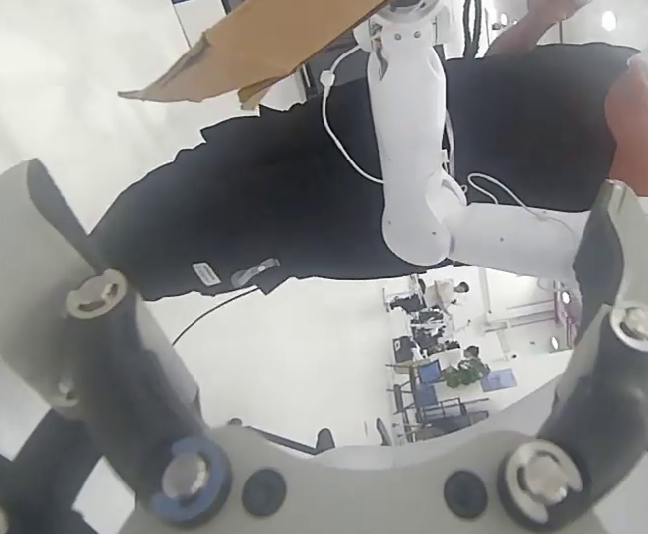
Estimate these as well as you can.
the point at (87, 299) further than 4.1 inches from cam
No.
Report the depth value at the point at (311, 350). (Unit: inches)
132.4 inches.
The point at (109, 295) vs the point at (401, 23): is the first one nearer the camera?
Yes.
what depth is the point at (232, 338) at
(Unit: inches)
91.9 inches.
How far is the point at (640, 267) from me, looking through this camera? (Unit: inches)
3.8 inches.
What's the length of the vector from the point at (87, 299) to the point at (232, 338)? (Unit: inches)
90.8 inches.
